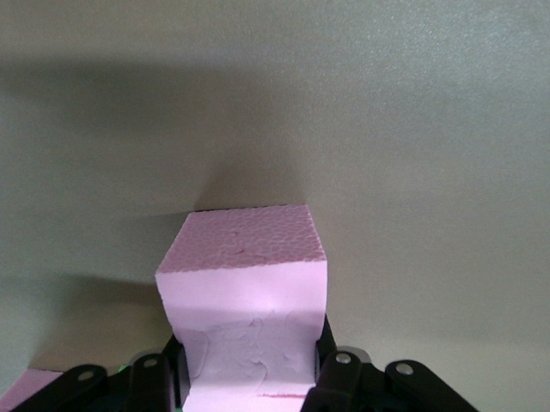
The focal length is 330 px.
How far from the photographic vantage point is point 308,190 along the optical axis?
16.5 centimetres

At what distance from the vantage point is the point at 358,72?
0.471 feet

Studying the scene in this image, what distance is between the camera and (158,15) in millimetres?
135

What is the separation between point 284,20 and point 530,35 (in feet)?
0.339

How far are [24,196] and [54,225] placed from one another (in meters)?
0.019

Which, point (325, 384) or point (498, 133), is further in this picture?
point (498, 133)

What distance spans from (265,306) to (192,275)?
1.13 inches

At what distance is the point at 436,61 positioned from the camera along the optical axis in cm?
14.2

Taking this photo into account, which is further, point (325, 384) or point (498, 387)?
point (498, 387)

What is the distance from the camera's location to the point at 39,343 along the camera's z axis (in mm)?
204

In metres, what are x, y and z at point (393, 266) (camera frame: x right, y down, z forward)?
(0.064, 0.033, 0.182)

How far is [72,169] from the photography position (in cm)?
16.0

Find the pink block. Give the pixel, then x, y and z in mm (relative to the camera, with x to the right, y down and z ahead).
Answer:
(245, 293), at (-11, 31, 119)

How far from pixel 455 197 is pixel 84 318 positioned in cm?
21.8

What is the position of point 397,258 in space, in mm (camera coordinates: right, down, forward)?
(65, 28, 180)

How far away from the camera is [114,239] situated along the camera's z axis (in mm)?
175

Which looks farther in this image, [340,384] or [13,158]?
[13,158]

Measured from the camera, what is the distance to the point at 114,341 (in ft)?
0.666
